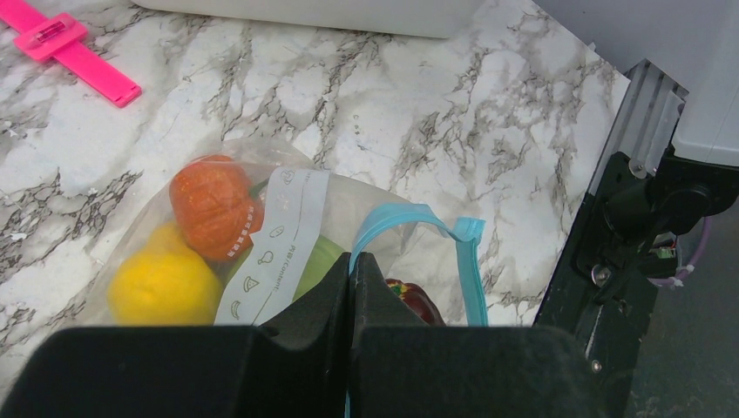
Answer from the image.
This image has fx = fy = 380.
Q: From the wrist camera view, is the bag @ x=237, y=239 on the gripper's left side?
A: yes
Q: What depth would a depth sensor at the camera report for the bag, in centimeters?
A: 24.0 cm
